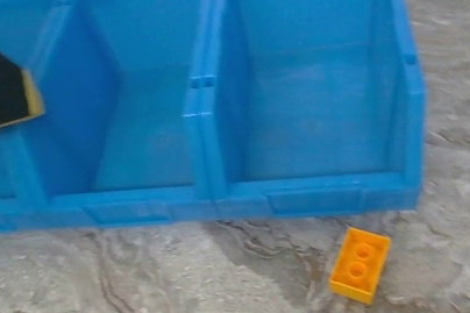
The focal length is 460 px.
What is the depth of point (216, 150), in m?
0.328
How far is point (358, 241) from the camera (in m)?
0.343
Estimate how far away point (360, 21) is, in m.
0.456
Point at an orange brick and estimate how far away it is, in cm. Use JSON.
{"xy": [361, 264], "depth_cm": 33.1}
